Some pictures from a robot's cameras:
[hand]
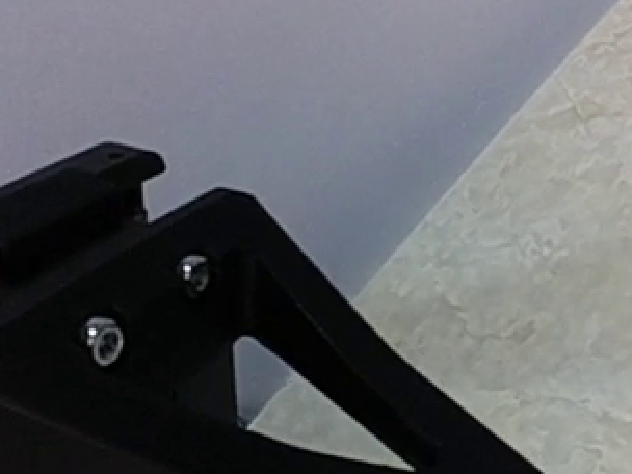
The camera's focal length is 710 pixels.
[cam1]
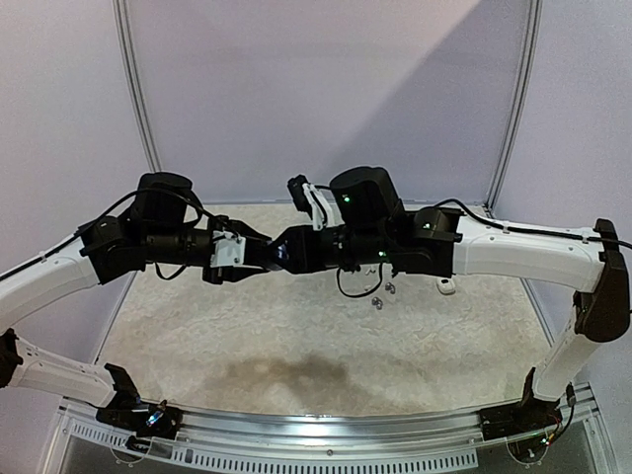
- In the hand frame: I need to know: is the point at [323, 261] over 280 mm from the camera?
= yes
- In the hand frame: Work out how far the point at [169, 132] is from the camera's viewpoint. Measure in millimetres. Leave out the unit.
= 559
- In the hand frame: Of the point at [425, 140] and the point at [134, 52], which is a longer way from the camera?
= point at [425, 140]
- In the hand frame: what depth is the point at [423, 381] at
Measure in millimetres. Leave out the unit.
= 101
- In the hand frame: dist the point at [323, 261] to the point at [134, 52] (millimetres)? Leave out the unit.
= 253
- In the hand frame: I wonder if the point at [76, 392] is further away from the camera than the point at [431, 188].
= no
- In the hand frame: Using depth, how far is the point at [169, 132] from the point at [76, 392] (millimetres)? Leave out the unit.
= 492
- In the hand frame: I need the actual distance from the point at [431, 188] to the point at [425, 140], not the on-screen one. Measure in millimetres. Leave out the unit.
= 49
